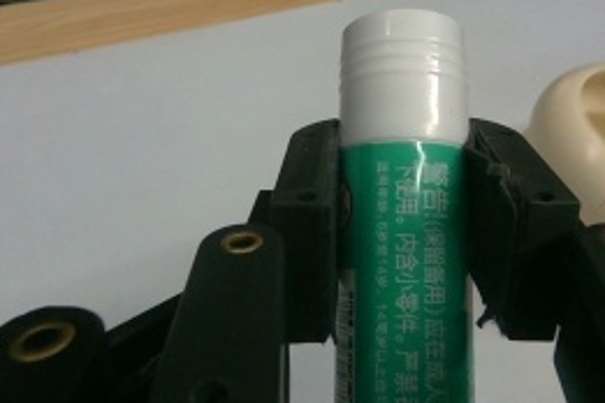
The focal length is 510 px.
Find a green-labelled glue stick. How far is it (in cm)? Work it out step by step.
Position in the image: (404, 304)
Endpoints: (348, 216), (464, 216)
Apparent size = 464 - 348 = 116 px
Physical size ≈ 2.1 cm
Depth = focal length * physical size / apparent size = 510 * 2.1 / 116 = 9.2 cm
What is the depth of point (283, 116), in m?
0.32
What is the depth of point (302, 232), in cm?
7.5
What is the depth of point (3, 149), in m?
0.27
